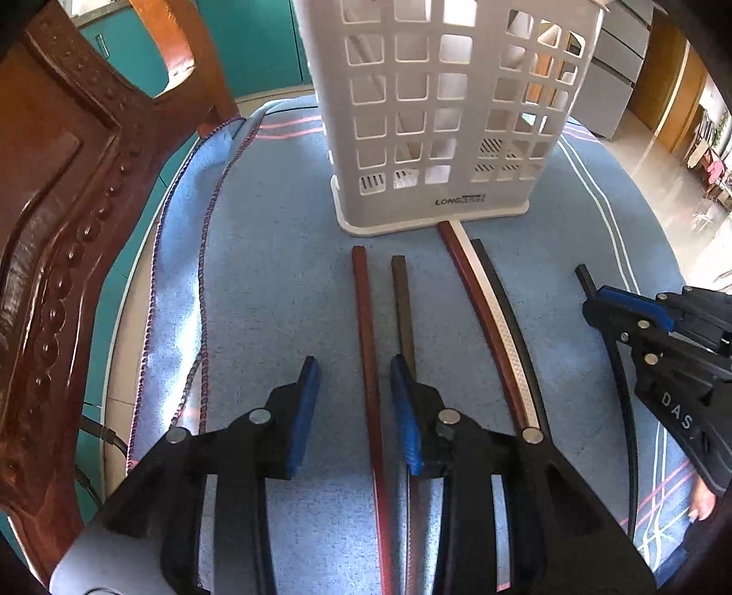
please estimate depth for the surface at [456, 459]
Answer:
6.0 centimetres
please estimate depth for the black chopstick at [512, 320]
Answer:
14.6 centimetres
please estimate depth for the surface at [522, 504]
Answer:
4.6 centimetres
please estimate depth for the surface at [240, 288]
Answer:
16.3 centimetres
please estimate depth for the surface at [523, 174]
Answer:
13.7 centimetres
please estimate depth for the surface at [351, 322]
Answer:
15.1 centimetres
